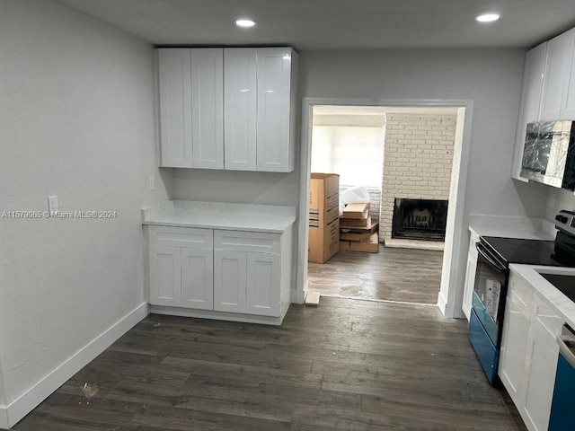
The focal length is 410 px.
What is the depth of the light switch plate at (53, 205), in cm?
253.1
